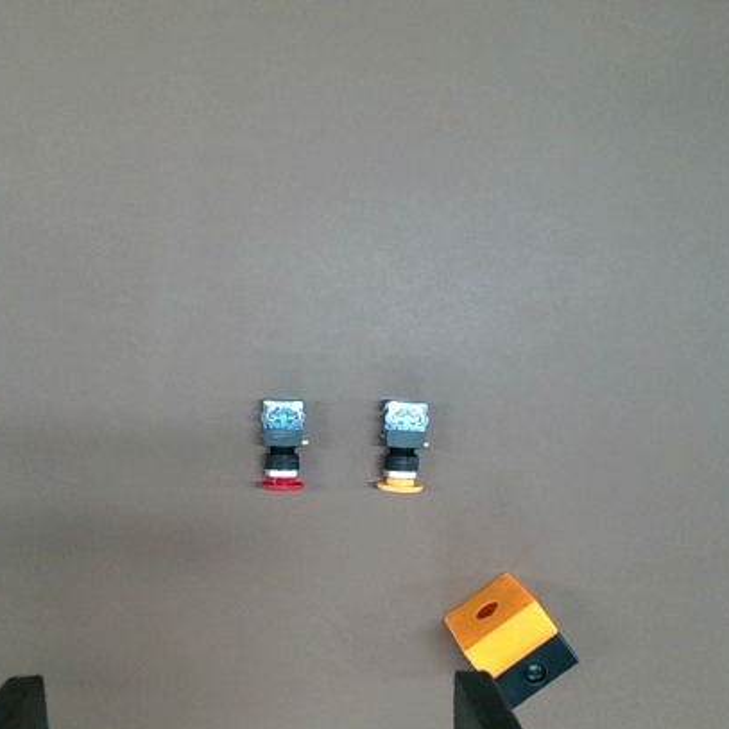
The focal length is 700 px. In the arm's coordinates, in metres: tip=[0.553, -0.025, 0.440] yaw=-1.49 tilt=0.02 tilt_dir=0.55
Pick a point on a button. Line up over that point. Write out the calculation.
Button: at (285, 448)
Spot straight below the gripper: (283, 454)
Gap right in the image ≈ 0.002 m
Gap up in the image ≈ 0.005 m
Image right, in the arm's axes = (cos(yaw), sin(yaw)) = (cos(-1.49), sin(-1.49)) = (0.081, -0.997)
Image up, in the arm's axes = (-sin(yaw), cos(yaw)) = (0.997, 0.081)
Move = gap right × image right + gap up × image up = 0.002 × (0.081, -0.997) + 0.005 × (0.997, 0.081) = (0.005, -0.002) m
Target = tip + move = (0.553, -0.025) + (0.005, -0.002) = (0.558, -0.027) m
Distance to move = √(0.005² + (-0.002)²) = 0.005 m
Already lined up (within 0.02 m)? 0.005 < 0.02, so yes
